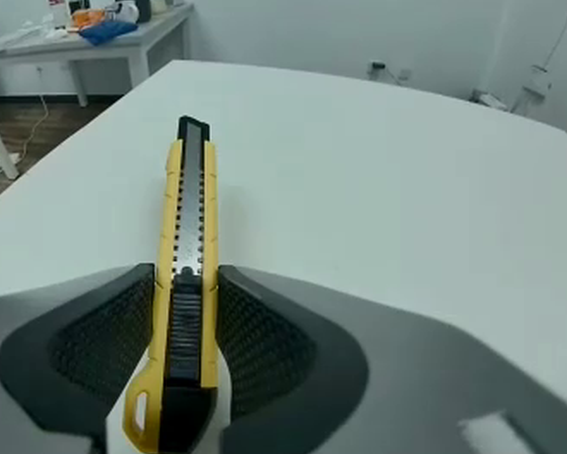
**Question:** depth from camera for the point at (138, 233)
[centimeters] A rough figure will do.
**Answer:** approximately 16 centimeters

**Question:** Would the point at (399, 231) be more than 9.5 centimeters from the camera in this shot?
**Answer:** yes

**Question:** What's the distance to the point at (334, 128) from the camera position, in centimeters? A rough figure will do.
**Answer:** approximately 29 centimeters

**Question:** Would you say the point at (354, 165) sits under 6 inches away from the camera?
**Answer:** no

